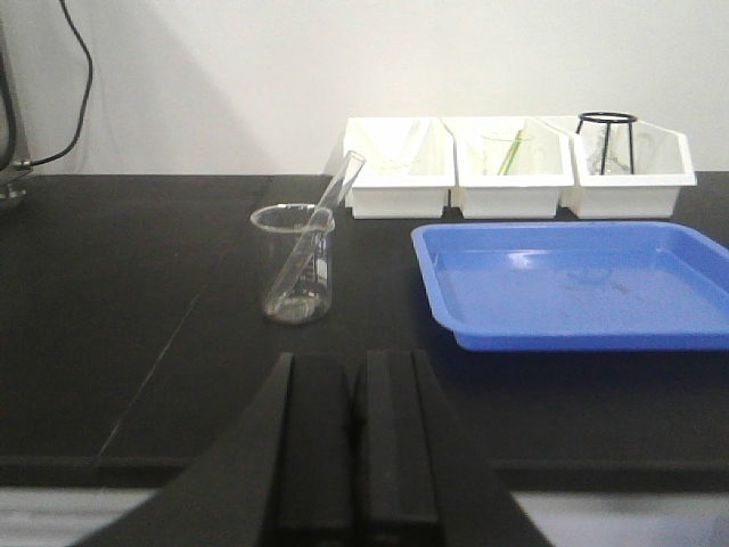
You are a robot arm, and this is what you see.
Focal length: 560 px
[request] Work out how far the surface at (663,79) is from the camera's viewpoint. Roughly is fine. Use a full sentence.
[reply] The scene depth at the surface at (663,79) is 977 mm.
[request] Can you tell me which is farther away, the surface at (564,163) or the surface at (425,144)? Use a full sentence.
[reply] Of the two, the surface at (564,163) and the surface at (425,144), the farther is the surface at (425,144).
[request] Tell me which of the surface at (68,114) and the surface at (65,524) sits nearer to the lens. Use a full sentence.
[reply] Weighing the surface at (68,114) against the surface at (65,524) for camera distance, the nearer is the surface at (65,524).
